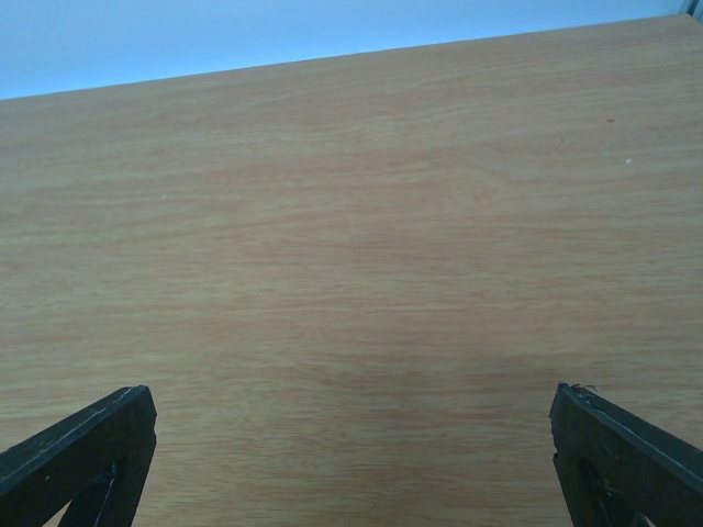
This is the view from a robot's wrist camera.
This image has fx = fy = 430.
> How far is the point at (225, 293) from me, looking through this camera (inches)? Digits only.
8.4
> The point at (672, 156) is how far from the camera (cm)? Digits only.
23.8
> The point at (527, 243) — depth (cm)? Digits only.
21.0
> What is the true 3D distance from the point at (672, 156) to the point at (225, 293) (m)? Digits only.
0.254
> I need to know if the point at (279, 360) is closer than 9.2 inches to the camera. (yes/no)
Yes.
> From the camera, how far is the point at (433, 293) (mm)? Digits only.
197
